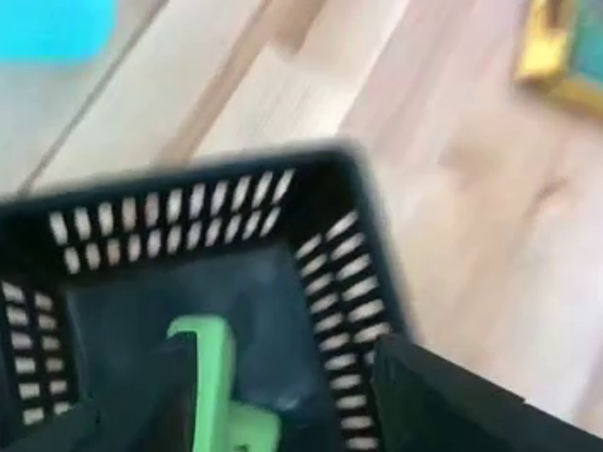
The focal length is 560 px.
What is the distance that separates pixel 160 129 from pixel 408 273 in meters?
0.11

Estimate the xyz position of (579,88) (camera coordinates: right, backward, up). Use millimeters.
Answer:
(119, -257, 59)

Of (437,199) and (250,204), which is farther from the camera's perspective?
(437,199)

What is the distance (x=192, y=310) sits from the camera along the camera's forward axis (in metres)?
0.19

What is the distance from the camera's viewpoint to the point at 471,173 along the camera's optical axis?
0.24 m

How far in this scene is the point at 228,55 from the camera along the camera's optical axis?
9.01 inches

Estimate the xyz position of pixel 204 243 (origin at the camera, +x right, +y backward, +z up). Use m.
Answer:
(-0.035, -0.193, -0.006)

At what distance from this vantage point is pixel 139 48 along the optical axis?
0.720ft

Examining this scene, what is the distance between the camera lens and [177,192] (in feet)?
0.53

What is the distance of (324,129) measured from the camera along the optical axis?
0.23 metres

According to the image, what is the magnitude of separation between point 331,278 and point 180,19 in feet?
0.41

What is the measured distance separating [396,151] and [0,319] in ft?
0.54

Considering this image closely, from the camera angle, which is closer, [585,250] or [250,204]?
[250,204]

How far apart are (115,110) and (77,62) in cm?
2.5

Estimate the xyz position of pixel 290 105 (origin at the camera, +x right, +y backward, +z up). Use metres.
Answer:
(-0.005, -0.230, 0.049)

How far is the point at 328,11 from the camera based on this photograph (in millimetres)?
247

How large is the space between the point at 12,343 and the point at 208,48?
0.14 meters

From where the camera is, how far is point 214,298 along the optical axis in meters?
0.20

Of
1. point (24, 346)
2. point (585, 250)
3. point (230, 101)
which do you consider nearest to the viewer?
point (24, 346)

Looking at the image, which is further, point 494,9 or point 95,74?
point 494,9

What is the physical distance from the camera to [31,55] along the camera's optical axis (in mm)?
203

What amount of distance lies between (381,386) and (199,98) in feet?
0.50

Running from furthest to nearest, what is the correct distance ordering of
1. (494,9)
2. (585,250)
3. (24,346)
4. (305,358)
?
(494,9)
(585,250)
(305,358)
(24,346)
